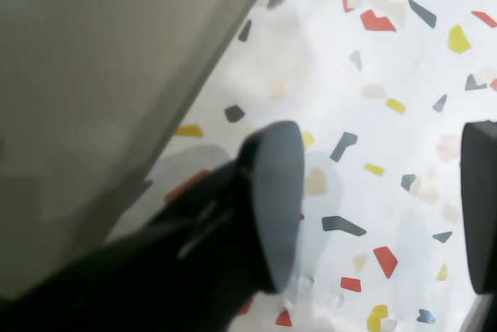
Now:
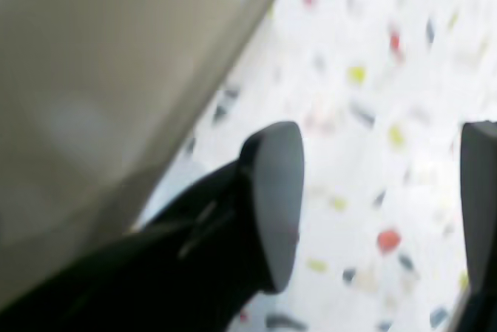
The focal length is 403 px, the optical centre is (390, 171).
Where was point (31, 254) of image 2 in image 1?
[76, 143]
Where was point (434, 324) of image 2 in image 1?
hidden
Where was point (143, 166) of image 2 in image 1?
[189, 55]
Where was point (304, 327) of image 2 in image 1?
[358, 238]
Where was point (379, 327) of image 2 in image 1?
[436, 244]
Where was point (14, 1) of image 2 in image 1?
out of view
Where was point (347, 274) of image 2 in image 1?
[403, 185]
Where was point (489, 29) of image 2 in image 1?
out of view
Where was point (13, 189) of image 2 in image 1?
[55, 73]
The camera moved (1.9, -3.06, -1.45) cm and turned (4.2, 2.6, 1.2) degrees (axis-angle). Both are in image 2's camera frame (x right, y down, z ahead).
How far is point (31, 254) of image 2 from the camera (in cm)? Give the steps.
In image 1: (76, 143)
Lens distortion: too large to triangulate
Estimated depth ≈ 16.0 cm
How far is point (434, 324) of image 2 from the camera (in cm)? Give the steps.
In image 1: hidden, so can't triangulate
Estimated depth ≈ 20.9 cm
